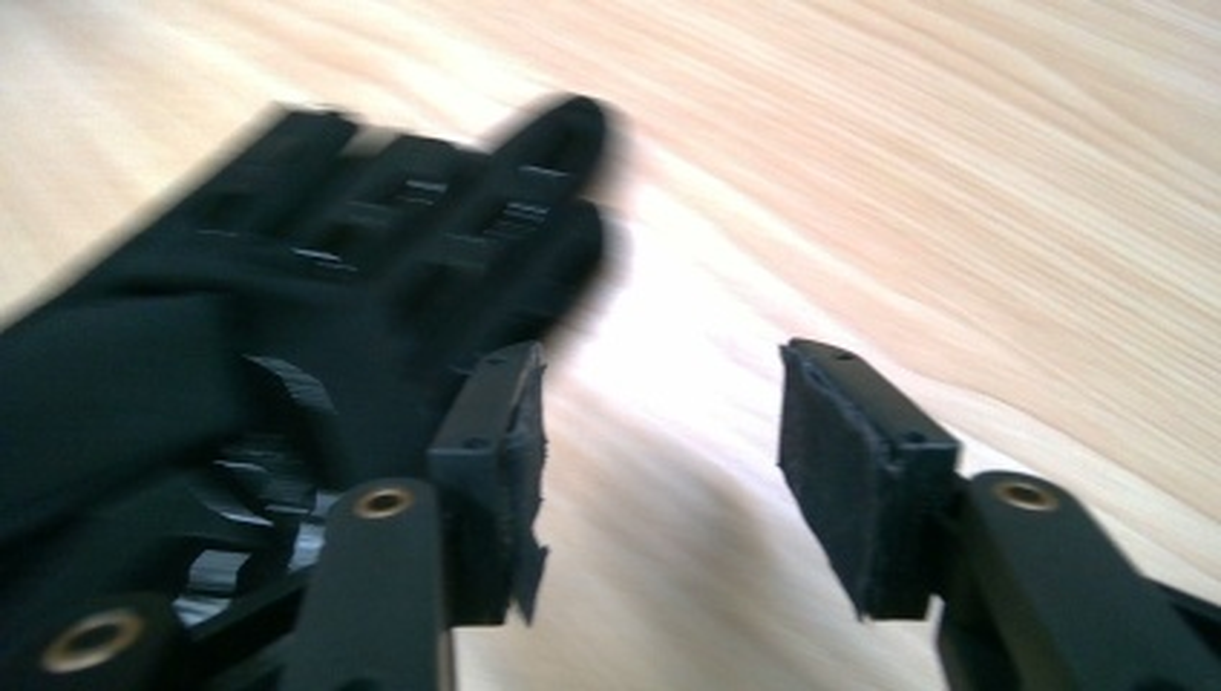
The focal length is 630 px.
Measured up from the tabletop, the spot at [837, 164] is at 0.0 centimeters.
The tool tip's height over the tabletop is 2.2 centimeters.
